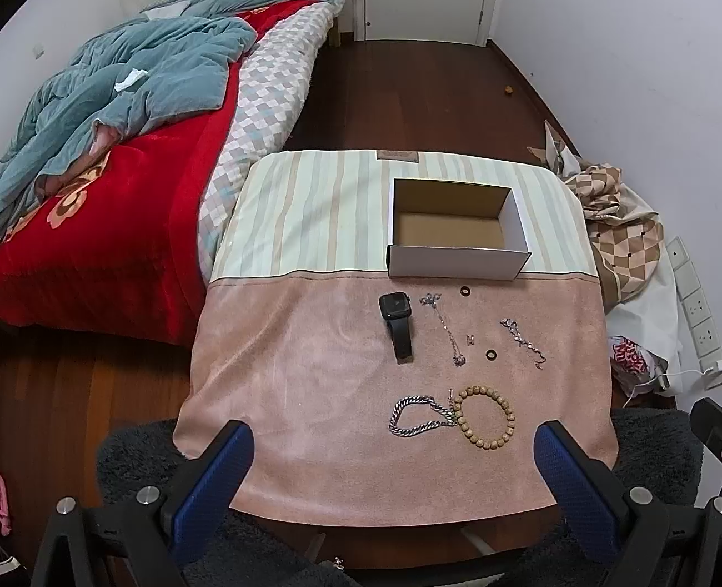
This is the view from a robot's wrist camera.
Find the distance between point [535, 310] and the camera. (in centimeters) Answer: Maybe 42.0 centimeters.
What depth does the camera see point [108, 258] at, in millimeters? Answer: Roughly 487 millimeters from the viewpoint.
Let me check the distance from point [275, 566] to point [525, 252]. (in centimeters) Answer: About 47.0 centimeters.
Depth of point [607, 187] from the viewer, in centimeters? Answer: Looks like 72.4 centimeters.
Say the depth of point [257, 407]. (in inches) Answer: Roughly 14.6 inches from the viewpoint.
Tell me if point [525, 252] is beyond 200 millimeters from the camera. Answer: Yes.
